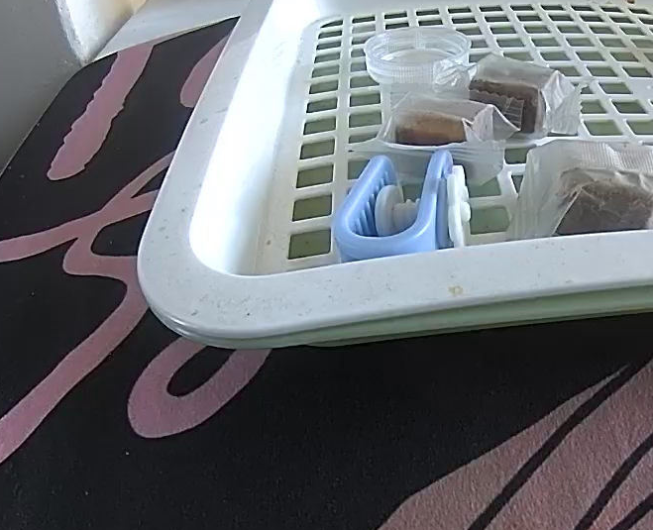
(1) Report the depth value at pixel (79, 233). Use inches.
Solution: 8.3 inches.
(2) Can you estimate how far pixel (602, 149) is from pixel (79, 233)? Use inches.
Solution: 6.8 inches.
(3) What is the distance between the camera and pixel (301, 500)? Use inches.
Solution: 4.8 inches.
(4) Is it pixel (465, 104) or pixel (309, 464) that's closer to the camera?
Solution: Pixel (309, 464).
(5) How far is pixel (26, 403) from me, looking through this camera? Use inches.
Solution: 6.2 inches.
(6) Is pixel (602, 149) in excess of 2 inches from the lens? Yes or no?
Solution: Yes.
(7) From the camera, how far is pixel (537, 115)? Use inches.
Solution: 6.9 inches.
(8) What distance is there between pixel (309, 464) and pixel (26, 403)? Use inches.
Solution: 3.5 inches.
